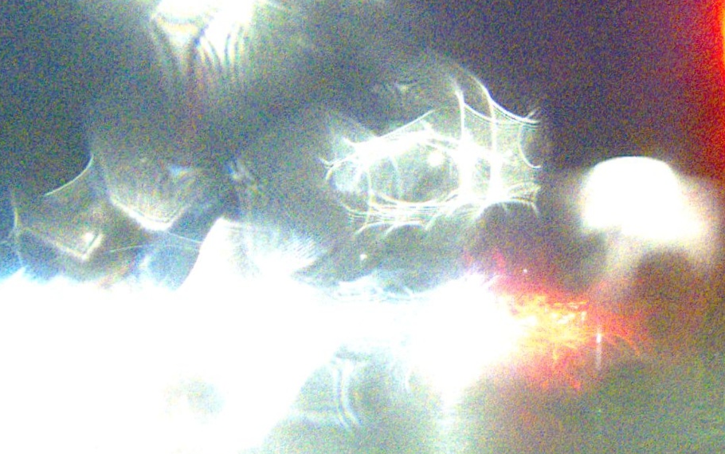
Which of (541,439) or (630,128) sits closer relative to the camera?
(541,439)

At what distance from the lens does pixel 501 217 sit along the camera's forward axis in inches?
2772

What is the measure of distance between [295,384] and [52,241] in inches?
290

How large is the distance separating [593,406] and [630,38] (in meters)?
7.37

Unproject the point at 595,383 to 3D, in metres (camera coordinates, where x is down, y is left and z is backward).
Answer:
(2.85, -4.47, -24.32)

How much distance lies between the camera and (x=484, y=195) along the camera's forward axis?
70.4 meters

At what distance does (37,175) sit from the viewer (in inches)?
781

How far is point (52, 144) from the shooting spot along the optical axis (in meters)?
19.9

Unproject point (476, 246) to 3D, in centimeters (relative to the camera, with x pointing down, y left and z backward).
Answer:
(101, -626, -7051)

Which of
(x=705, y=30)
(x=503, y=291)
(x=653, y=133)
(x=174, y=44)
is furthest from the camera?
(x=503, y=291)

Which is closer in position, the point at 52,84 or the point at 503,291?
the point at 52,84

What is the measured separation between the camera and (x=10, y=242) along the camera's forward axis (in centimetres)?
1966

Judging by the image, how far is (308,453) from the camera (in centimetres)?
1330

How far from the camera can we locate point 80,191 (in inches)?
787

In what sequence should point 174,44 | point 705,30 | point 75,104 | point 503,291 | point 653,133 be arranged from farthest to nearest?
point 503,291, point 174,44, point 653,133, point 75,104, point 705,30

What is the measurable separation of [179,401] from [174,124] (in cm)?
753

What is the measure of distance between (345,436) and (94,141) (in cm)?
691

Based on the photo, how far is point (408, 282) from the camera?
70639mm

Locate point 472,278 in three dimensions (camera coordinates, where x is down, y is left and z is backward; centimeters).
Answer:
(267, -599, -7044)

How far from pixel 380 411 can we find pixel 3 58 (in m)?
7.32

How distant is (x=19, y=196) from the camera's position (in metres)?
19.7

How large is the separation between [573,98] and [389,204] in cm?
4654

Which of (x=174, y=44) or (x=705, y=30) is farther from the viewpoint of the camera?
(x=174, y=44)
